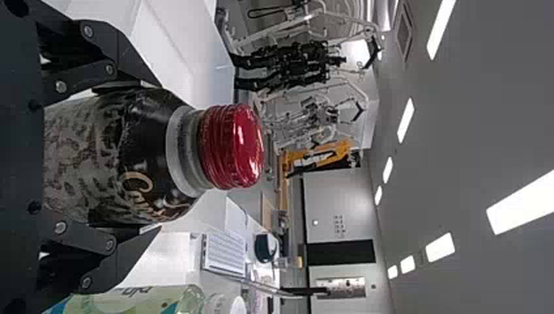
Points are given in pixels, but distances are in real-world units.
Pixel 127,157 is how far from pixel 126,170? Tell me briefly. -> The distance is about 0.2 inches.
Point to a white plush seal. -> I can't tell, because I don't see any white plush seal.
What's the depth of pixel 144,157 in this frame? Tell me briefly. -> Estimated at 4.2 inches.
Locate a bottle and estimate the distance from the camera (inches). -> 122,153, 4.2 inches
